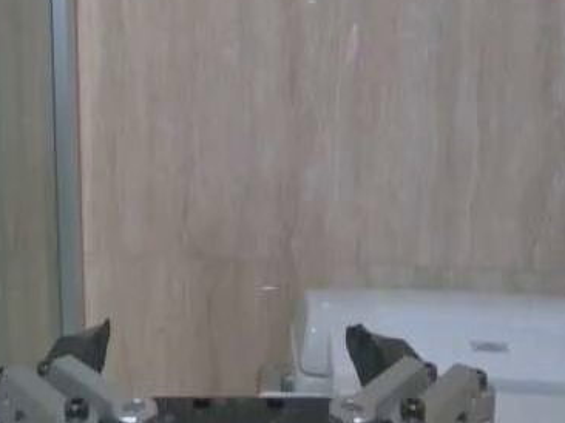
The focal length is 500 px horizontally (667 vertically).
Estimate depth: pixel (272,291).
892 millimeters

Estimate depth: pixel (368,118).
868 millimeters

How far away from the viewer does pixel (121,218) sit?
846 millimeters

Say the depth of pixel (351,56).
849 millimeters

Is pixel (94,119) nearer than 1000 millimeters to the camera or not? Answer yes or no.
yes

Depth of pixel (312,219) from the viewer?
877 millimeters

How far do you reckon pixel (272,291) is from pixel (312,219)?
118 millimeters

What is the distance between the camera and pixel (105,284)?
865 millimeters

